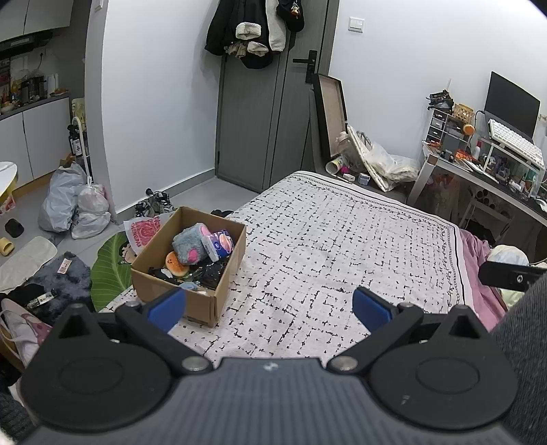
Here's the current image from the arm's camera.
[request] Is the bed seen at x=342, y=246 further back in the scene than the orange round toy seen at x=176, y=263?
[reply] Yes.
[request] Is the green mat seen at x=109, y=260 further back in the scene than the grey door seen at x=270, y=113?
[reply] No.
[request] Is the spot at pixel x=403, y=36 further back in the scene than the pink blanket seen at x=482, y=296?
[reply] Yes.
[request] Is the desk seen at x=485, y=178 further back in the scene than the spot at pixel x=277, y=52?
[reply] No.
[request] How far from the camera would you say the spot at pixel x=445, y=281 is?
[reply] ~21.4 in.
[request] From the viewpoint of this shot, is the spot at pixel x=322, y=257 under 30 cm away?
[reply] No.
